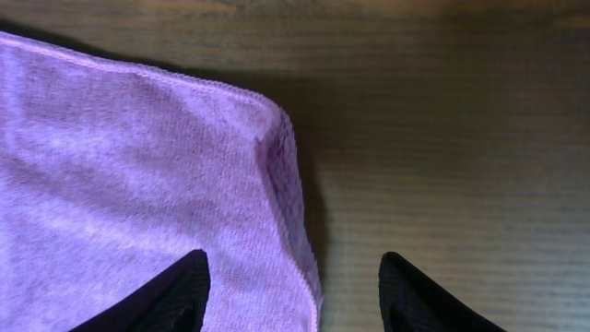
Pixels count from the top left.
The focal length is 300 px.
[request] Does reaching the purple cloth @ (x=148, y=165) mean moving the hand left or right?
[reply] left
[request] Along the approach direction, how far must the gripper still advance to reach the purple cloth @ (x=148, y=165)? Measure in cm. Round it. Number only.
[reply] 5
